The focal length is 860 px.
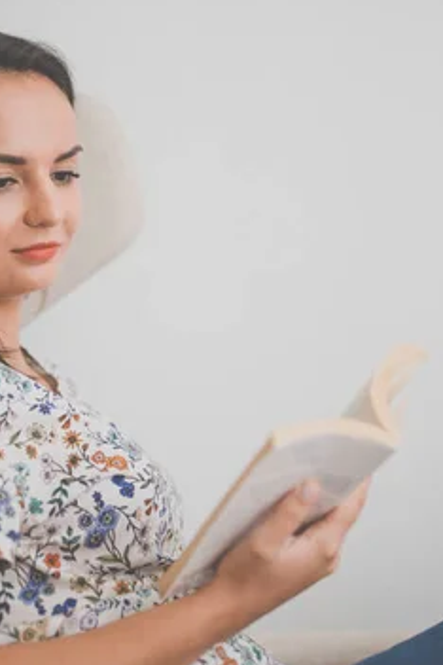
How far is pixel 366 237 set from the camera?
1.62 m

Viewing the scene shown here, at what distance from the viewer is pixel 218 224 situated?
155 centimetres

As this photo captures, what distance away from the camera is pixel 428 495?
171 cm

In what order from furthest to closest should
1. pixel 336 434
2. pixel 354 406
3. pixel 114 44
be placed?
1. pixel 114 44
2. pixel 354 406
3. pixel 336 434

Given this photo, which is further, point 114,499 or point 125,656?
point 114,499

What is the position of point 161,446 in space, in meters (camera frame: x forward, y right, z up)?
(1.57, -0.11, -0.21)

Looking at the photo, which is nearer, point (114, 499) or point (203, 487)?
point (114, 499)

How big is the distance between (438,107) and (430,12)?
174 millimetres

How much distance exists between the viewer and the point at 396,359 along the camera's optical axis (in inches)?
31.4

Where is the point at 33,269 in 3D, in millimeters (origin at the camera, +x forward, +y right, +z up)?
(950, -210, 70)

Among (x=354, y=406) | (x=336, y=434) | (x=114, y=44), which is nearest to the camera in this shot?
(x=336, y=434)

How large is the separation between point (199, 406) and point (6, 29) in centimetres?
73

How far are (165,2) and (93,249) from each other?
54 centimetres

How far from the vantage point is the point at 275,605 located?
729 mm

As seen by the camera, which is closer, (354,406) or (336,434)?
(336,434)

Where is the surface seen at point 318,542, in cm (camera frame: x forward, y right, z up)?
(75, 8, -18)

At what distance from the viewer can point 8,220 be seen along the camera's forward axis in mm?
912

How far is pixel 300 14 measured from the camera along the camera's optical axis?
1.56m

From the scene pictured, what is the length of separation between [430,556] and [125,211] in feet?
3.20

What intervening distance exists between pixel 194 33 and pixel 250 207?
0.32 m

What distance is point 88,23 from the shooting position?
1.44 metres

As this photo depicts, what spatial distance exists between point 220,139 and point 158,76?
15cm

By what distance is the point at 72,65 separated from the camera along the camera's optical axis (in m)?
1.43
